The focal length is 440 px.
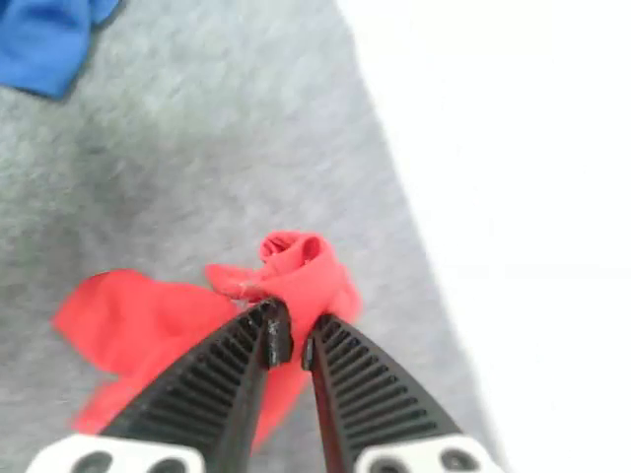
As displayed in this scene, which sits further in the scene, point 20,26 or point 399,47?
point 399,47

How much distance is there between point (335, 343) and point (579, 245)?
401mm

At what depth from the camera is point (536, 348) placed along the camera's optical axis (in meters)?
0.48

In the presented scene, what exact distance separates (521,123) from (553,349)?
23.7 cm

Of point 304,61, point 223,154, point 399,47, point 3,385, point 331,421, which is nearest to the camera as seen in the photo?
point 331,421

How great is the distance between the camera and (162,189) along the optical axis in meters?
0.36

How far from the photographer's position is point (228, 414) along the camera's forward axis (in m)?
0.09

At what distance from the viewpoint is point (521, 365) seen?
0.49m

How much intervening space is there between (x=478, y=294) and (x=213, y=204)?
1.037 ft

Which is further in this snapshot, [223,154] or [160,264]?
[223,154]

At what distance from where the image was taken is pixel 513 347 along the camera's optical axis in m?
0.50

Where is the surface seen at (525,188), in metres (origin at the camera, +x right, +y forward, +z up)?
(0.206, 0.458, 0.050)

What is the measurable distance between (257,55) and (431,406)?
408 millimetres

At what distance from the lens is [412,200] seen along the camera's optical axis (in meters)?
0.52

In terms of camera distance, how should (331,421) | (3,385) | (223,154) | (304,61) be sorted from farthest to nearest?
1. (304,61)
2. (223,154)
3. (3,385)
4. (331,421)

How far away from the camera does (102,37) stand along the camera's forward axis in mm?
349

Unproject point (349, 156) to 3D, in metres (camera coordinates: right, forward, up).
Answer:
(0.026, 0.474, 0.087)

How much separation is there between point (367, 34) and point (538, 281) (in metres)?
0.33

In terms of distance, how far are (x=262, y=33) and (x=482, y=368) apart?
43.5 cm

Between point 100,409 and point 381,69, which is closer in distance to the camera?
point 100,409

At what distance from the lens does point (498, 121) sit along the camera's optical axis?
1.517 ft

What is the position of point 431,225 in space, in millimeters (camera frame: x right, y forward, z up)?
(124, 521, 14)

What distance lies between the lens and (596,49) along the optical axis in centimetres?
38.5
